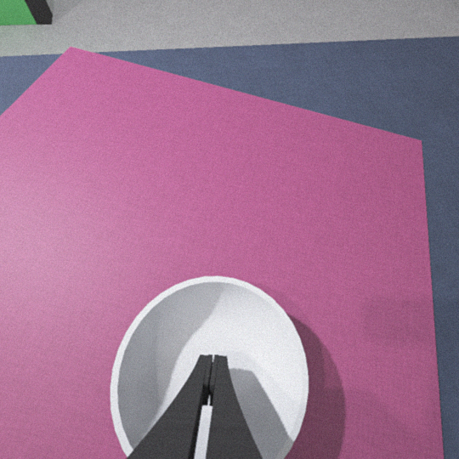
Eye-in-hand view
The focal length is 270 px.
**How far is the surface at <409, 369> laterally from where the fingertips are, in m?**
Right by 0.118 m

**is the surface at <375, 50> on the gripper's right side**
Yes

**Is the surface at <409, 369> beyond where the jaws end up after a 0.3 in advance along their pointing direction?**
Yes

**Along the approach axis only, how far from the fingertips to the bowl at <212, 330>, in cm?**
1.9 cm

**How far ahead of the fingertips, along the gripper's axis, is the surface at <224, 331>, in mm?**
19 mm

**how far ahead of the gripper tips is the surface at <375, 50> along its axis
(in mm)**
231 mm

